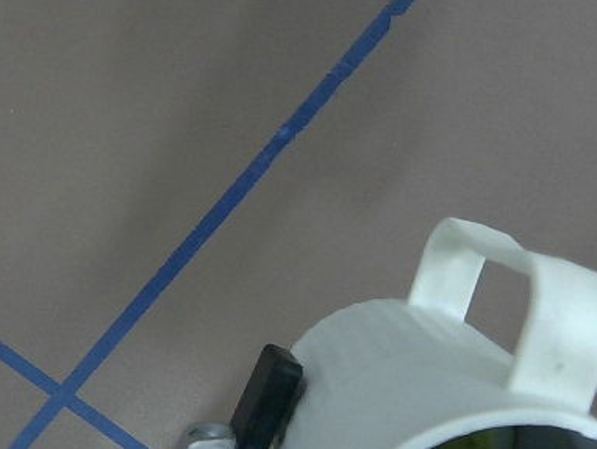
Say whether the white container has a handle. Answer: Yes, it does.
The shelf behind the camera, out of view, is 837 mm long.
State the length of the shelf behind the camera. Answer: 837 mm.
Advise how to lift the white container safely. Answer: Hold its handle and keep it upright.
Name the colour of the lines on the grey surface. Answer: Blue.
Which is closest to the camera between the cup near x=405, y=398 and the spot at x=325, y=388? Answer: the cup near x=405, y=398
